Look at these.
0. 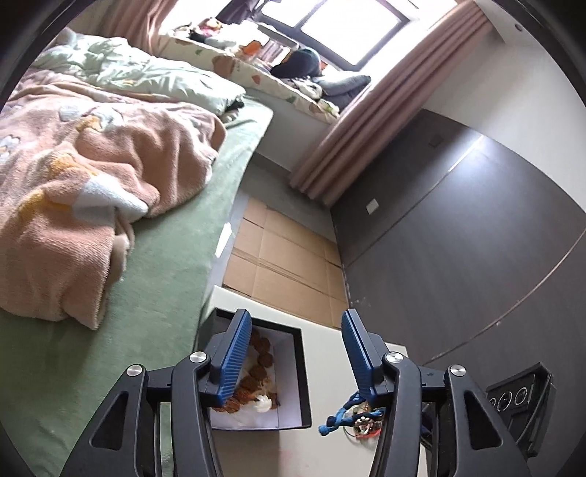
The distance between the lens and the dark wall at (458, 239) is 76.0 cm.
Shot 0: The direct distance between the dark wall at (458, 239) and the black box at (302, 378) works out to 89.0 cm.
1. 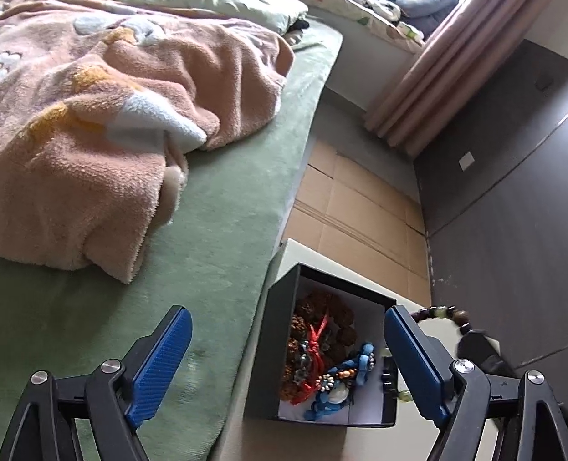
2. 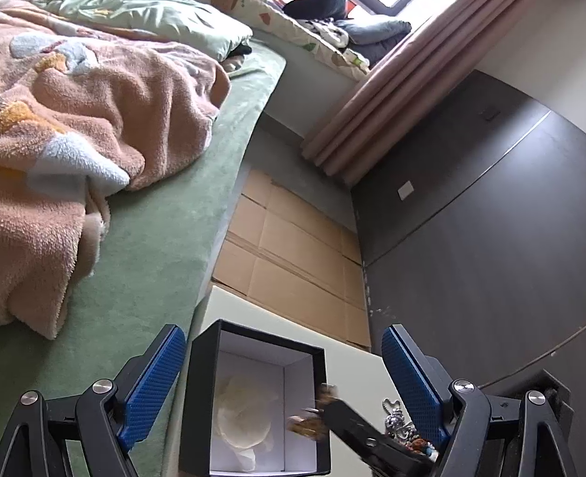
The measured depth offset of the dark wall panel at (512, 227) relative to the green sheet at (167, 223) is 46.7 cm.
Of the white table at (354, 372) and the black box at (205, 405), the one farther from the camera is the white table.
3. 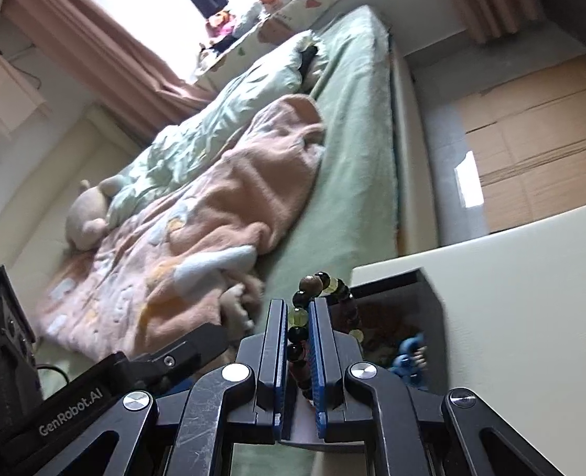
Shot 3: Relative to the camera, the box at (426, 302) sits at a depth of 18.5 cm.
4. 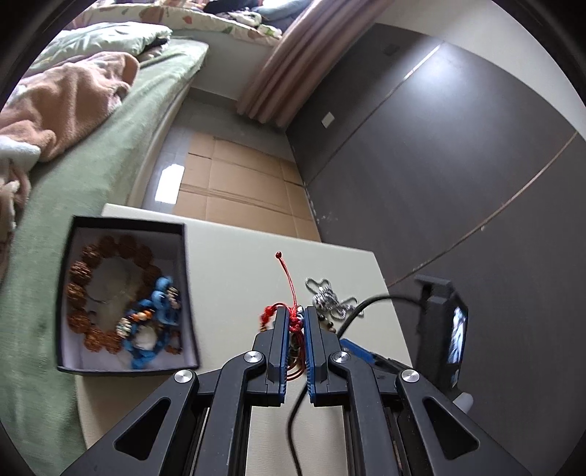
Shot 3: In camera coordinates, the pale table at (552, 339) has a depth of 15.6 cm.
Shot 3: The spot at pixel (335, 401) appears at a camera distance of 7.3 cm.
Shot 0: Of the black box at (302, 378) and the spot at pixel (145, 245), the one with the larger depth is the spot at pixel (145, 245).
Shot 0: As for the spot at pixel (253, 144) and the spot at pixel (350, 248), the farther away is the spot at pixel (350, 248).
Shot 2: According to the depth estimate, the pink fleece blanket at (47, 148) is 13.7 cm from the camera.
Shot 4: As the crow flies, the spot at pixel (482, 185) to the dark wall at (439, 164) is 18.0 cm.
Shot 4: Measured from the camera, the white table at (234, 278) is 23.7 cm away.
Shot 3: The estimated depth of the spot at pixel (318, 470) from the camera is 20.5 cm.
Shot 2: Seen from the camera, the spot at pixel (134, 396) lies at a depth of 6.5 cm.
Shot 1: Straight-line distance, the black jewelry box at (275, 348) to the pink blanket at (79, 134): 20.4 cm.
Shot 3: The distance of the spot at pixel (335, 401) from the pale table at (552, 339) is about 18.5 cm.
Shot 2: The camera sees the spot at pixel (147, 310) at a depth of 22.1 cm.
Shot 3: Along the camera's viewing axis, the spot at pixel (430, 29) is 124.2 cm out.
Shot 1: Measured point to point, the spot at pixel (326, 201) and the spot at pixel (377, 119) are 73.0 cm apart.
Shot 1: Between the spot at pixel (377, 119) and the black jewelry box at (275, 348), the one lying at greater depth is the spot at pixel (377, 119).
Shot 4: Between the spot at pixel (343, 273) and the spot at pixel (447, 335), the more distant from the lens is the spot at pixel (343, 273).
